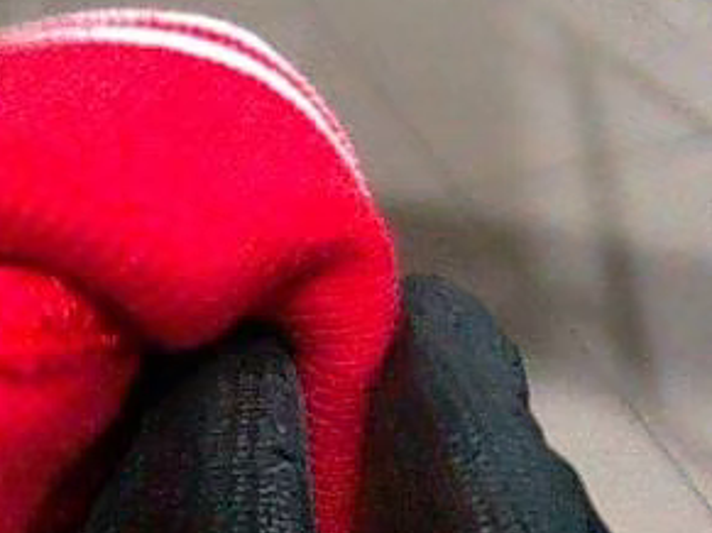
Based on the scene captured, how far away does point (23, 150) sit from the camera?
0.066 metres

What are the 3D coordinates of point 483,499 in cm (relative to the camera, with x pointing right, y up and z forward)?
(0.8, -1.5, 6.5)

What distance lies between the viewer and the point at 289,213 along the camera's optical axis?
7.3cm

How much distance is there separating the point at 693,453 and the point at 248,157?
1.005 m

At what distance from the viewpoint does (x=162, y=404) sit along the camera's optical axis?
68 millimetres

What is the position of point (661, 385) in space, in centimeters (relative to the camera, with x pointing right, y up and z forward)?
(30.6, -11.9, 105.3)

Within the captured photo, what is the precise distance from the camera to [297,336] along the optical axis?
0.251 feet

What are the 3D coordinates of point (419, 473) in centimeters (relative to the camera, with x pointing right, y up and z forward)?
(0.4, -1.4, 6.9)

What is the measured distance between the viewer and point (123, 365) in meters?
0.072

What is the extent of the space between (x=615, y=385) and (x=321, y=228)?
1008mm

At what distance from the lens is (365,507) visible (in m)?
0.074

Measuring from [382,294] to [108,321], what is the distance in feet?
0.075

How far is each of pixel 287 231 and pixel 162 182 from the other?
0.033ft

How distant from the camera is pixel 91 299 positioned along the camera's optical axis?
0.224 ft

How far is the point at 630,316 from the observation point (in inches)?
43.52

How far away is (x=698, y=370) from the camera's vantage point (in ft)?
3.522
